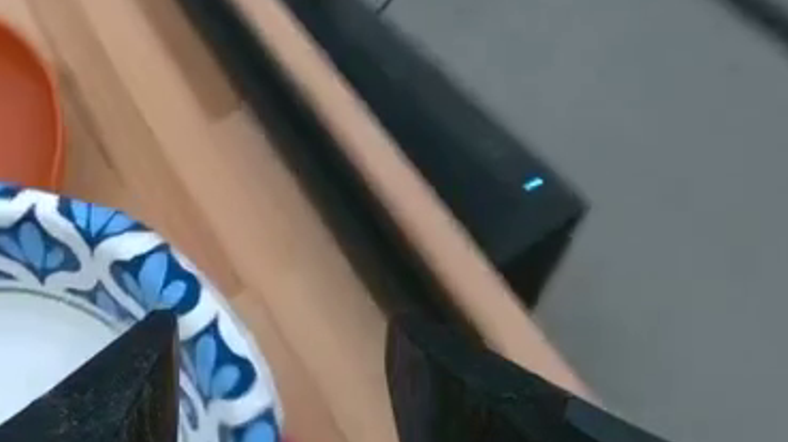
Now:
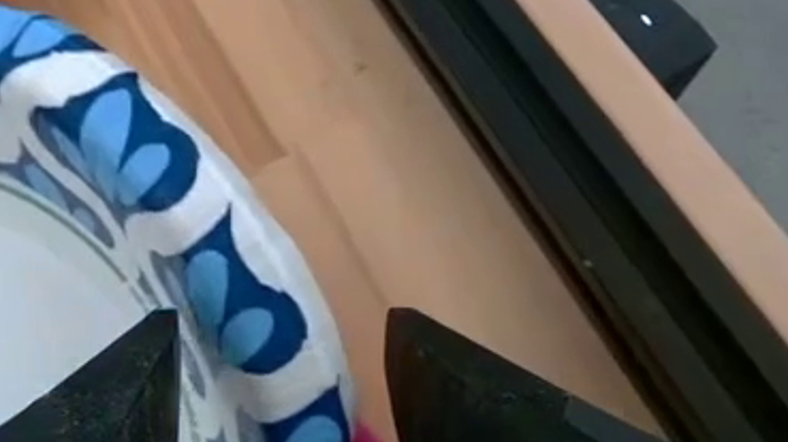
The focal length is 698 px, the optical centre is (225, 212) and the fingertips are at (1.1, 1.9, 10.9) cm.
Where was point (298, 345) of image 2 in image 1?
[252, 385]
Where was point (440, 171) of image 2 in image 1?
[345, 303]
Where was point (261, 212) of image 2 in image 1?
[235, 317]
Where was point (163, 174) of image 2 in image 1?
[182, 297]
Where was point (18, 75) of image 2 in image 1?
[106, 243]
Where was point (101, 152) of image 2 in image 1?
[150, 286]
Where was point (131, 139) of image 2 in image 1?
[166, 279]
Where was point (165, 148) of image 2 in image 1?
[183, 283]
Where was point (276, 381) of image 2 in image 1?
[241, 404]
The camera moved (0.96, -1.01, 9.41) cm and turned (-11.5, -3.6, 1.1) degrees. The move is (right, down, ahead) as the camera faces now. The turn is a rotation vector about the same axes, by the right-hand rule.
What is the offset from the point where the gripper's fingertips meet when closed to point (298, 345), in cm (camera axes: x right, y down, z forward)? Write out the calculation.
Match in image 1: (252, 385)
Lens distortion: small
Corrected for the turn = (252, 385) rotated by (11.5, 3.6, -1.1) degrees = (297, 241)
Parallax in y = 241 - 345 = -104 px
Pixels from centre = 241 - 212 = 29 px
Depth = (focal length * move down - pixels from centre * move ahead) / parallax = (698 * (-1.01) - 29 * 9.41) / (-104) = (-704.98 - 272.89) / (-104) = -977.87 / (-104) = 9.4 cm
Right of the camera = (x - centre x) * depth / focal length = (298 - 225) * 9.4 / 698 = 1.0 cm
Down from the camera = (y - centre y) * depth / focal length = (345 - 212) * 9.4 / 698 = 1.8 cm
Offset = (right, down, depth) - fingertips = (1.0, 1.8, 9.4) - (1.1, 1.9, 10.9) = (-0.1, -0.1, -1.5) cm
Between the fingers? yes
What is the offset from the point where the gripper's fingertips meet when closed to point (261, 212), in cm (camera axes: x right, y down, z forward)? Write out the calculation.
Match in image 1: (235, 317)
Lens distortion: small
Corrected for the turn = (235, 317) rotated by (11.5, 3.6, -1.1) degrees = (279, 176)
Parallax in y = 176 - 212 = -36 px
Pixels from centre = 176 - 212 = -36 px
Depth = (focal length * move down - pixels from centre * move ahead) / parallax = (698 * (-1.01) - (-36) * 9.41) / (-36) = (-704.98 - (-338.76)) / (-36) = -366.22 / (-36) = 10.2 cm
Right of the camera = (x - centre x) * depth / focal length = (261 - 225) * 10.2 / 698 = 0.5 cm
Down from the camera = (y - centre y) * depth / focal length = (212 - 212) * 10.2 / 698 = 0.0 cm
Offset = (right, down, depth) - fingertips = (0.5, 0.0, 10.2) - (1.1, 1.9, 10.9) = (-0.6, -1.9, -0.7) cm
Between the fingers? no
